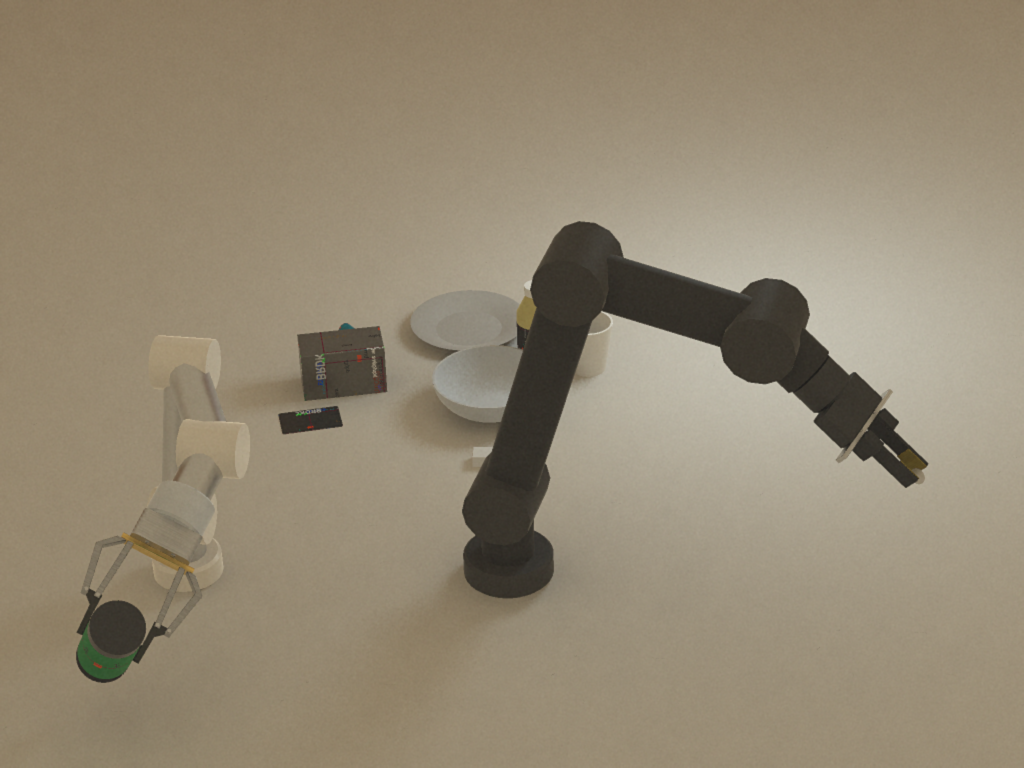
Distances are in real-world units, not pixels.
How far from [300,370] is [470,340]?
0.263 meters

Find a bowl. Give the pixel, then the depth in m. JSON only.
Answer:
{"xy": [477, 381], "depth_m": 3.274}

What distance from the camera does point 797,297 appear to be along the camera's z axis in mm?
2647

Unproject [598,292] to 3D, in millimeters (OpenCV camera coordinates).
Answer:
(98, -104, 2592)

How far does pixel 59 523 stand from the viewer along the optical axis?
3025mm

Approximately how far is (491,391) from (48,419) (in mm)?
631

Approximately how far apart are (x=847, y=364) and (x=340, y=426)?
741 mm

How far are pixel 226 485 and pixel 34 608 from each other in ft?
1.109

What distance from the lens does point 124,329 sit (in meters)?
3.440

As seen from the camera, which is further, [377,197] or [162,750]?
[377,197]

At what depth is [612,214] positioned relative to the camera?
3.707 metres

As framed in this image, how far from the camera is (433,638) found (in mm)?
2803

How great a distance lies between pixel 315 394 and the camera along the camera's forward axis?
10.686ft

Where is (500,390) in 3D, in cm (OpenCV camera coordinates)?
(-1.6, 0.9, 326.4)

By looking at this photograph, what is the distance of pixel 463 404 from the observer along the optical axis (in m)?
3.149

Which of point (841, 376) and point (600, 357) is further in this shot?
point (600, 357)

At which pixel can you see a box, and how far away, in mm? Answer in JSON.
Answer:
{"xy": [342, 363], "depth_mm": 3237}

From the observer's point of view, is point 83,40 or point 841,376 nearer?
point 841,376

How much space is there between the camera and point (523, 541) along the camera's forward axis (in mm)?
2852
